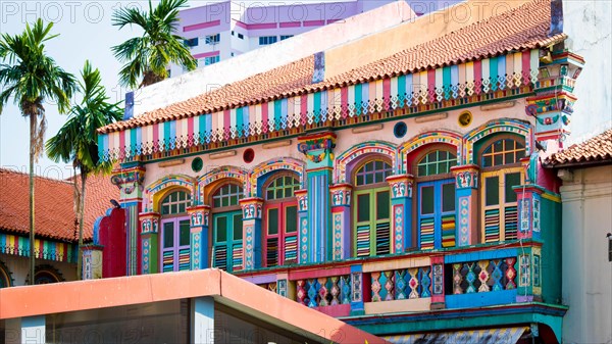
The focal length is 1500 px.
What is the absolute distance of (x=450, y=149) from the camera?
2492cm

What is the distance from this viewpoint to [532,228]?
75.7 feet

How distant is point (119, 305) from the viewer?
63.9 ft

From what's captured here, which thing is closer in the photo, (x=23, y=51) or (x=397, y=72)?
(x=397, y=72)

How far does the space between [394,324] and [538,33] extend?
17.7 feet

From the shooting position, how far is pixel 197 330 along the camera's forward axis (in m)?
19.6

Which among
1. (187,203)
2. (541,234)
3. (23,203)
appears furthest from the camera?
(23,203)

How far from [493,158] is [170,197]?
23.2 ft

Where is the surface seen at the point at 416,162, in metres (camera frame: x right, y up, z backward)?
(1.87, 0.16, -25.34)

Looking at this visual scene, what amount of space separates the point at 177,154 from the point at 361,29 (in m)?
5.34

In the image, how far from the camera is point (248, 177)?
89.8 feet

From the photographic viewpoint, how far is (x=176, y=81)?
1200 inches

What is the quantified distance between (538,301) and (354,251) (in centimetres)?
409

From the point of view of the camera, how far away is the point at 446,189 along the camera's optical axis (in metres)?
24.9

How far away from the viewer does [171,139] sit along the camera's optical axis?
27969 millimetres

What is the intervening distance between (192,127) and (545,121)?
7125 millimetres

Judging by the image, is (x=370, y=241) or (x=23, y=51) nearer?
(x=370, y=241)

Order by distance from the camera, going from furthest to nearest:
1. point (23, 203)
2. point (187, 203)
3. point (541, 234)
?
point (23, 203) → point (187, 203) → point (541, 234)

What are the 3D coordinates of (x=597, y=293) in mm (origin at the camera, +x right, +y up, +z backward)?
(4505, -1878, -23172)

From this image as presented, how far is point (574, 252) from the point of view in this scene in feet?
77.0

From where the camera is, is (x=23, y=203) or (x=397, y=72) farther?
(x=23, y=203)

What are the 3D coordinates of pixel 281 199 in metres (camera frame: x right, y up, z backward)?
(-0.45, -0.50, -27.05)

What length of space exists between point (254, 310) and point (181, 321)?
1132 millimetres
